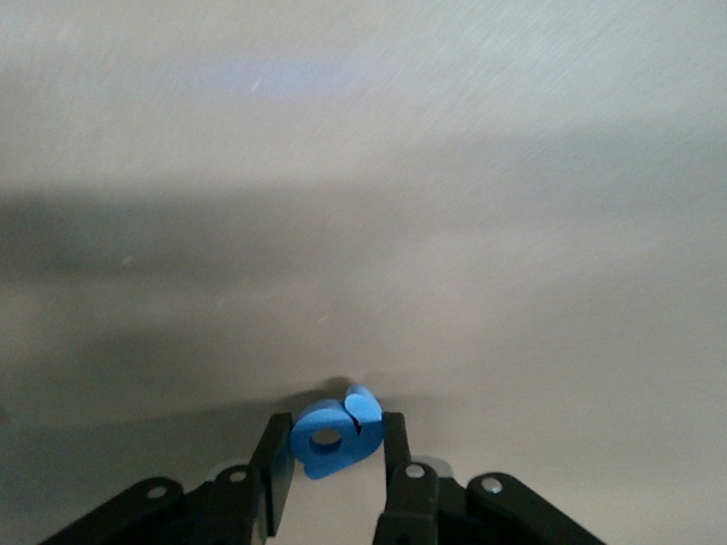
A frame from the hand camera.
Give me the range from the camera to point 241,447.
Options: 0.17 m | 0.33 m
0.17 m
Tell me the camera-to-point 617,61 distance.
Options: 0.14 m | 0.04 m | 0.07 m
0.14 m
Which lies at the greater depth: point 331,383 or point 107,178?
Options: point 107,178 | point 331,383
point 331,383
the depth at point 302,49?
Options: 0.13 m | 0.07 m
0.13 m
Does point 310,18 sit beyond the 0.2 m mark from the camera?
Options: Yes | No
No
